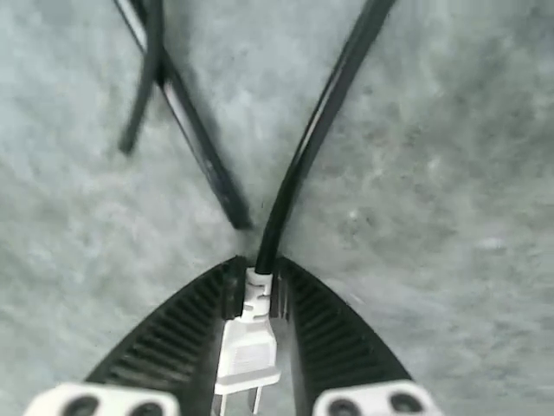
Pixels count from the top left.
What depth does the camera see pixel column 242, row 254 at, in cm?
Approximately 12.0 cm.

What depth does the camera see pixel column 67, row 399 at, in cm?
Approximately 7.0 cm.

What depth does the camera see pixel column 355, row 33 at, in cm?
Approximately 8.7 cm.

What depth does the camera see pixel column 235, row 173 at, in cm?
Approximately 10.8 cm.

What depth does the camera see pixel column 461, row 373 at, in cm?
Approximately 14.6 cm.

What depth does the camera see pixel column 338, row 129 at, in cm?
Approximately 10.1 cm.

